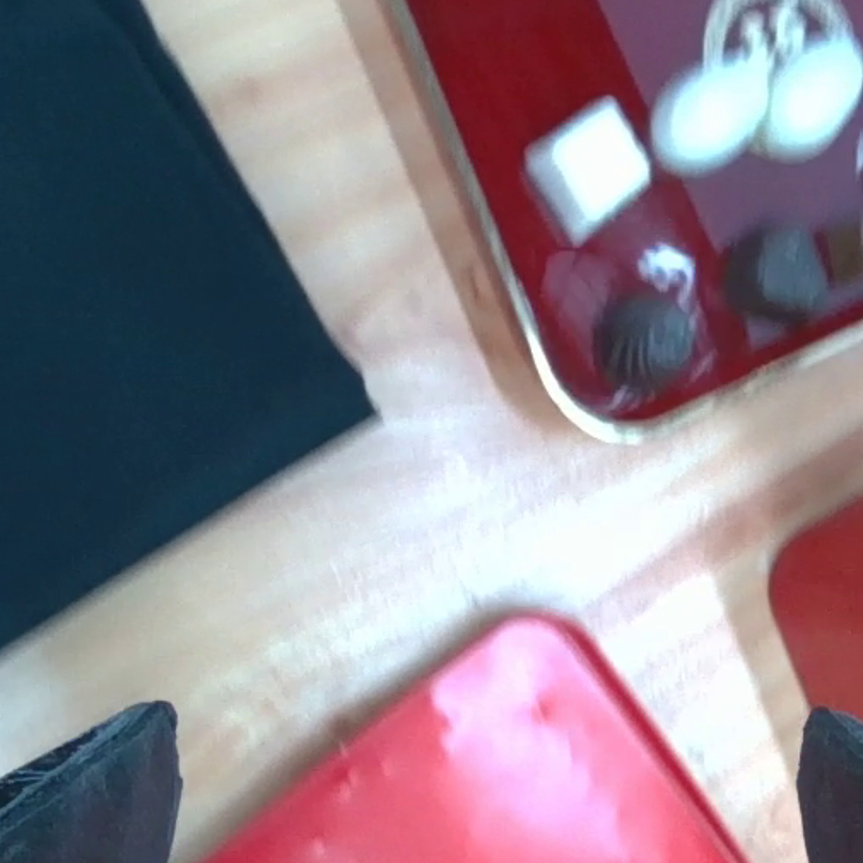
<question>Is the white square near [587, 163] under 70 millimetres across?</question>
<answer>Yep</answer>
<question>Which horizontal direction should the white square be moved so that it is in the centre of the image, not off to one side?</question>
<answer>Left</answer>
